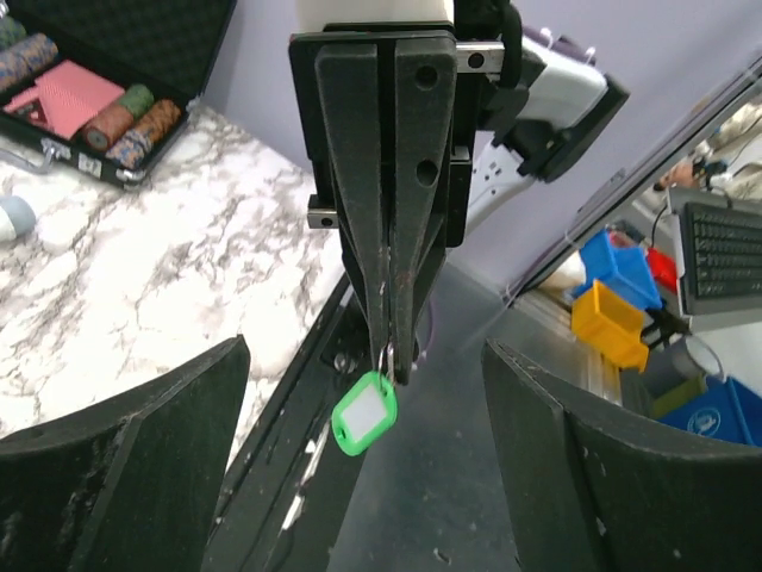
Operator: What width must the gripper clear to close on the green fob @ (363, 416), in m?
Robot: It's about 0.023 m across.
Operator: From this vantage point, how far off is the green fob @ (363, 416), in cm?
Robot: Its depth is about 18.1 cm.
